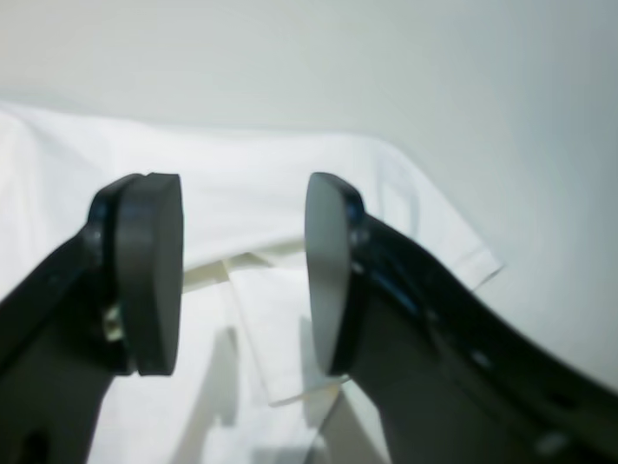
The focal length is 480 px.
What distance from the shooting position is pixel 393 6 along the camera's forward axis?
0.31m

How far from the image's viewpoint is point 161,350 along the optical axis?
90mm

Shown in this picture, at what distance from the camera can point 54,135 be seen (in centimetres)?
25.7

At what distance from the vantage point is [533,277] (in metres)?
0.27

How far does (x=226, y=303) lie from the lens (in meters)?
0.24

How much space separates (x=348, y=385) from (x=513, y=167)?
15.6 cm

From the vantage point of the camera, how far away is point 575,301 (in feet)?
0.87

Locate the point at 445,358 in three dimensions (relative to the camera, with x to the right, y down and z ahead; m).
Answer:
(0.018, 0.017, 0.067)

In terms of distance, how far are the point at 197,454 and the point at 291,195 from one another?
13.2cm

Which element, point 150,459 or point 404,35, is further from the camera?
point 404,35

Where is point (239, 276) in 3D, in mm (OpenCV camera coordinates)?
(-36, 23, 241)

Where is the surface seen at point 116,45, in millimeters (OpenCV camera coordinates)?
(-119, -115, 283)

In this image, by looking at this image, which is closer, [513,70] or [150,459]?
[150,459]

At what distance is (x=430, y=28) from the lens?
0.31m

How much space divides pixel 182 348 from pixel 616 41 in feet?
1.06

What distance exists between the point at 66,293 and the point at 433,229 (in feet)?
0.72

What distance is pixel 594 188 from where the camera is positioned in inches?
11.26

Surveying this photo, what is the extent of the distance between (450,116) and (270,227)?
136 millimetres

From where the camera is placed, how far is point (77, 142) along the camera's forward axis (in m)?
0.26

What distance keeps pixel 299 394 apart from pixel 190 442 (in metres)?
0.06
